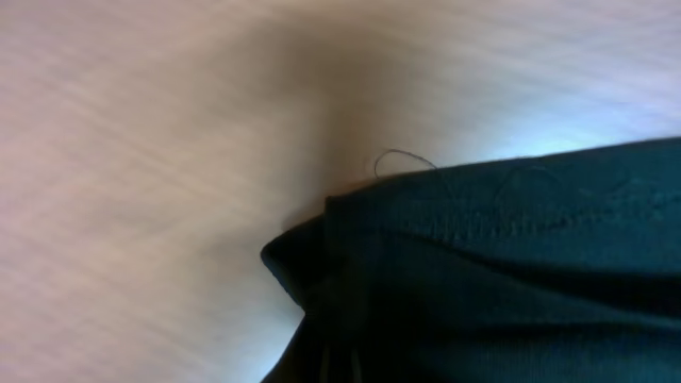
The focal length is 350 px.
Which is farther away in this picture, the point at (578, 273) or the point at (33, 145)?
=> The point at (33, 145) is further.
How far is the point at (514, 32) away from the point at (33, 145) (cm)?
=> Looks like 15.0 cm.
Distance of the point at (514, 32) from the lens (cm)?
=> Maybe 8.7 cm.
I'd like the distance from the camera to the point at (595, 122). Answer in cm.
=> It's about 8.5 cm away.
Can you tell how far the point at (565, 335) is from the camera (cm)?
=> 8.8 cm or so.
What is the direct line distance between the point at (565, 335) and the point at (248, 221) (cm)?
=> It's about 9.1 cm.
